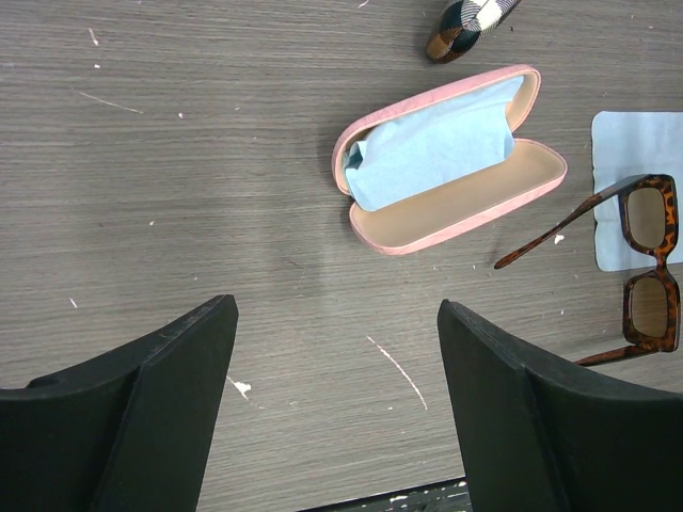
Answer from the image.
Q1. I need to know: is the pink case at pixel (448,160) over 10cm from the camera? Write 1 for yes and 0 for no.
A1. 1

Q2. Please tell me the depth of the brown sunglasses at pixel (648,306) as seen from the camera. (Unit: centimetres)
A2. 35.5cm

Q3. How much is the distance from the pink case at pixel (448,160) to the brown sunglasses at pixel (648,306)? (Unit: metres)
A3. 0.222m

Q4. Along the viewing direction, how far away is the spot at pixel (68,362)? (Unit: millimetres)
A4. 264mm

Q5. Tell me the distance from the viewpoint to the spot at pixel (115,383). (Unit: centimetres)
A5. 7.2cm

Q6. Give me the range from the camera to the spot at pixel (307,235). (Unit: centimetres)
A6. 29.7cm

